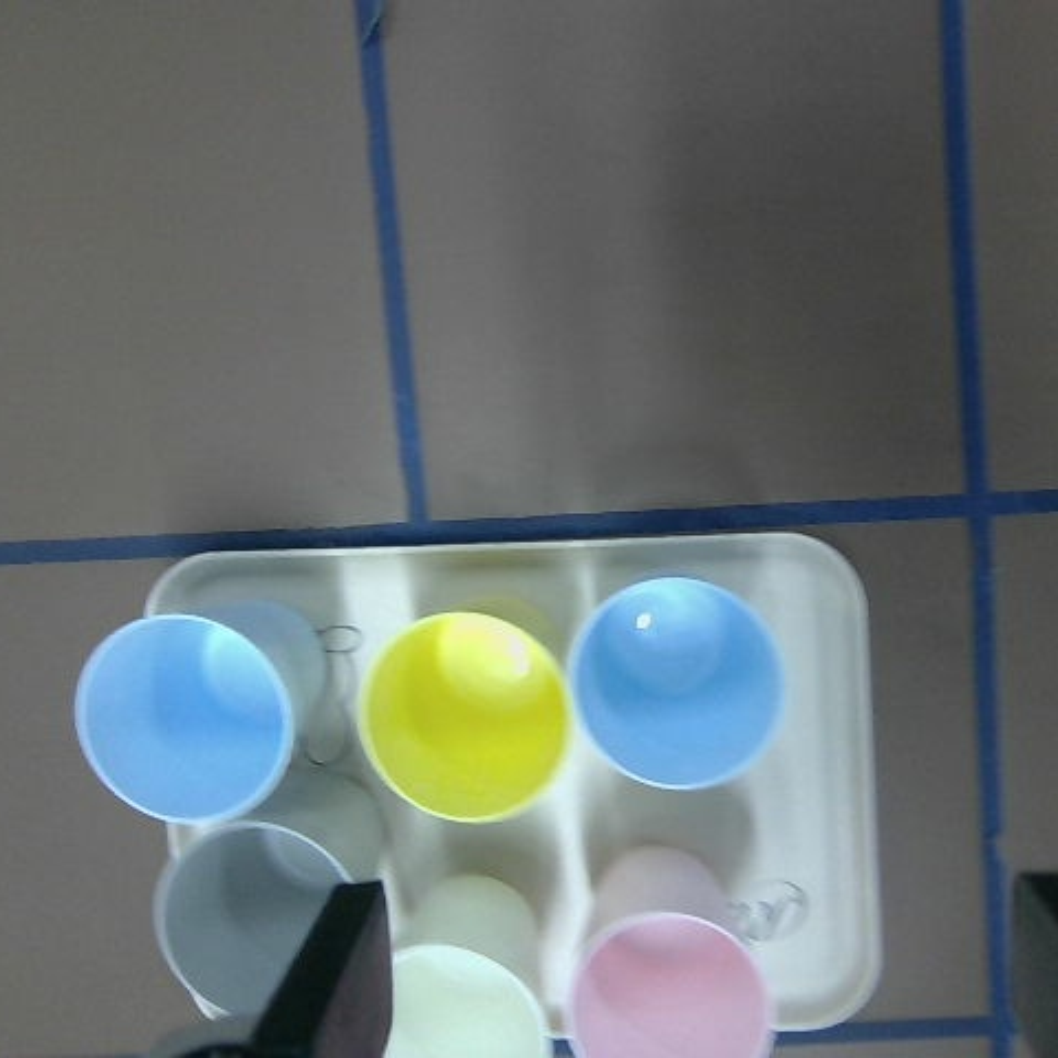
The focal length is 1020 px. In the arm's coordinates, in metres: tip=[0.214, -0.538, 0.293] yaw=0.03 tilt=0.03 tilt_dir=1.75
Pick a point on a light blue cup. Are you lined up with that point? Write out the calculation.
Light blue cup: pixel (675, 662)
Where the gripper would land: (652, 618)
Offset right in the picture ≈ 0.009 m
Offset up in the picture ≈ -0.018 m
Picture right, in the arm's axes = (cos(yaw), sin(yaw)) = (cos(0.03), sin(0.03)) = (1.000, 0.030)
Picture up, in the arm's axes = (-sin(yaw), cos(yaw)) = (-0.030, 1.000)
Move = offset right × picture right + offset up × picture up = 0.009 × (1.000, 0.030) + (-0.018) × (-0.030, 1.000) = (0.010, -0.018) m
Goal = tip + move = (0.214, -0.538) + (0.010, -0.018) = (0.224, -0.556) m
Distance to move = √(0.010² + (-0.018)²) = 0.021 m
Lined up (within 0.02 m)? 0.021 ≥ 0.02, so no
